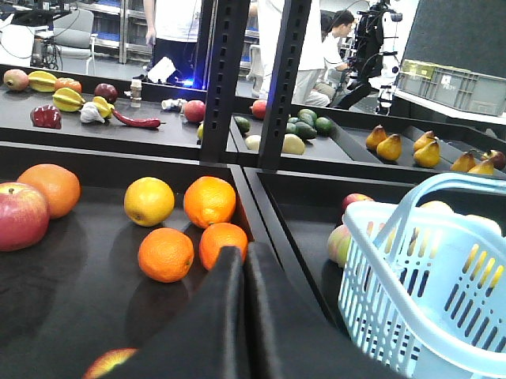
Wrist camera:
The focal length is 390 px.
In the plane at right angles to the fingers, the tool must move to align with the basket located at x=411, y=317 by 14 centimeters right and 16 centimeters down.
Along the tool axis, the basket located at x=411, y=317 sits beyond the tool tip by 16 centimeters.
